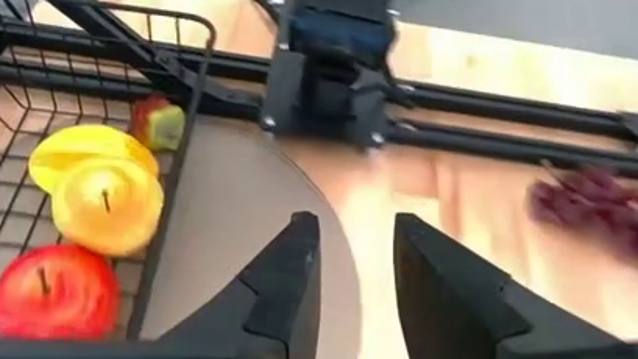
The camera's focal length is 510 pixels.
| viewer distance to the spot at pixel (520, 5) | 206.1 centimetres |
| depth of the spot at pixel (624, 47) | 200.2 centimetres |
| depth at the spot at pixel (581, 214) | 47.5 centimetres |
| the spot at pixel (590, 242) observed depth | 48.9 centimetres |
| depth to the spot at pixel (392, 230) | 46.6 centimetres |
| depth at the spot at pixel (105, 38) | 42.0 centimetres |
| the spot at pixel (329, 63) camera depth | 44.2 centimetres |
